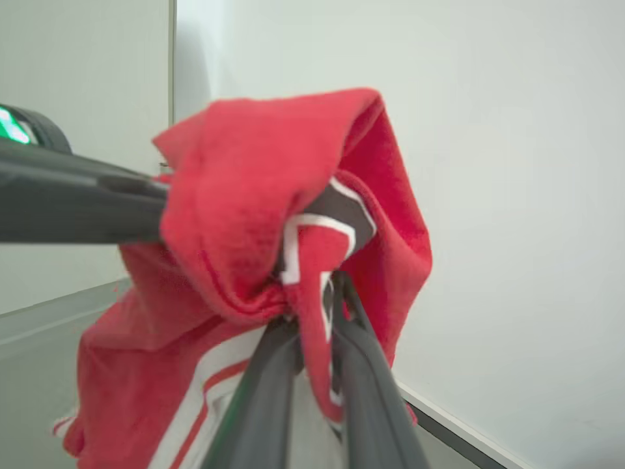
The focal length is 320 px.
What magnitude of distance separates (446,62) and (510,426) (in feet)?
2.093

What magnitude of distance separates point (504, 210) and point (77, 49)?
2.591 ft

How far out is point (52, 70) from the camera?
21.58 inches

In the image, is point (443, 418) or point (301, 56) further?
point (301, 56)

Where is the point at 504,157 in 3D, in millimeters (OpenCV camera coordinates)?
(287, -116, 470)

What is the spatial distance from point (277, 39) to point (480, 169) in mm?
509

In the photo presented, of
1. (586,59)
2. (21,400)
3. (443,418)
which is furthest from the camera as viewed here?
(443,418)

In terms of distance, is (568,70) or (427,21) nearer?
(568,70)

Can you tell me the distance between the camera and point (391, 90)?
0.565m

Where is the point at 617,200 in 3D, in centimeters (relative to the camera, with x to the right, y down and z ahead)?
(39.7, -4.5, 39.0)

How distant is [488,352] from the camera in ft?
1.755

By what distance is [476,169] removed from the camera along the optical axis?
0.498m

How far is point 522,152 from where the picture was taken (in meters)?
0.453

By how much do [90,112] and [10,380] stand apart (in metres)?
0.487

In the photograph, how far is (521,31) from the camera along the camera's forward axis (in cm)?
42.8

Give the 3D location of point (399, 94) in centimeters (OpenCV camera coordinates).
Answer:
(14.9, -24.1, 55.9)

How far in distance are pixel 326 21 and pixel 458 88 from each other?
29.5 cm

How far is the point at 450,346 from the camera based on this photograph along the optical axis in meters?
0.581

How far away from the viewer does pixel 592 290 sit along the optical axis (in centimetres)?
42.2

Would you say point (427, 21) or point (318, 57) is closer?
point (427, 21)

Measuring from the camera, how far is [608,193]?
395 mm

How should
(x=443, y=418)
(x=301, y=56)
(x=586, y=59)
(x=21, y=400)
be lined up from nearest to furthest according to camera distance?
(x=586, y=59) → (x=21, y=400) → (x=443, y=418) → (x=301, y=56)

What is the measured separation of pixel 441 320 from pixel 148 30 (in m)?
0.855
